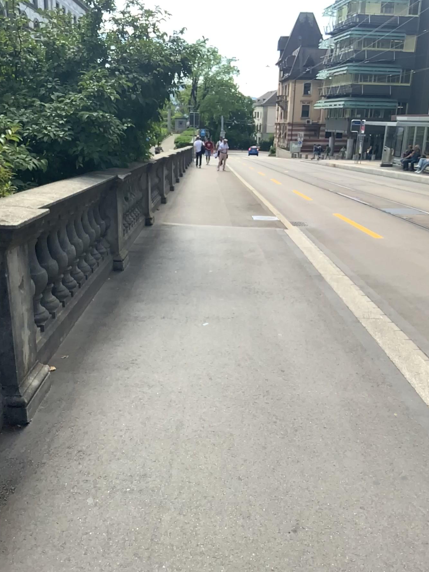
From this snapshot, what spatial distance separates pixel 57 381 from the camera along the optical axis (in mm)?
3075

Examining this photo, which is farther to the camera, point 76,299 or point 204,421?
point 76,299

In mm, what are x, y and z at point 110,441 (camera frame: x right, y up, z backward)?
(-515, -766, -2540)

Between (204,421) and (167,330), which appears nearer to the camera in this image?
(204,421)

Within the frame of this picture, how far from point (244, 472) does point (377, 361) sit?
5.58 feet

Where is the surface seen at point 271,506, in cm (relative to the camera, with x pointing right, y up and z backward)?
(24, -91, -215)

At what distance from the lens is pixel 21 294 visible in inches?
102

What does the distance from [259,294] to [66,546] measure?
3.24 metres

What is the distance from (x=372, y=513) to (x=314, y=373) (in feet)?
4.39

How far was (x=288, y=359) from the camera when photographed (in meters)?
3.61

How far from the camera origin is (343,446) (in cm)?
261

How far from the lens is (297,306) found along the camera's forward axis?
4594mm

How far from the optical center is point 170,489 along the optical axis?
222 cm

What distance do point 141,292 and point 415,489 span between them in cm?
316

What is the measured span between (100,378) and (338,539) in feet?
5.64

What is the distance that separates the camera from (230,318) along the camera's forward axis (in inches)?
169

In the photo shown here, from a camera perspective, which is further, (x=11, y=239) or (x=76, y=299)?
(x=76, y=299)

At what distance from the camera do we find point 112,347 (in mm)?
3654

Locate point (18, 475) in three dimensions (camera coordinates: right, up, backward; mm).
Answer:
(-862, -831, -2266)

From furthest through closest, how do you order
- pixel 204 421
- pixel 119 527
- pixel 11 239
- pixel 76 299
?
pixel 76 299 > pixel 204 421 > pixel 11 239 > pixel 119 527

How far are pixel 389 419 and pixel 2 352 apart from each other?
82.1 inches

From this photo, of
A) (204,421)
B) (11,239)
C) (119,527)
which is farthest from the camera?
(204,421)

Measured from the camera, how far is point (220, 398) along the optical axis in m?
3.04
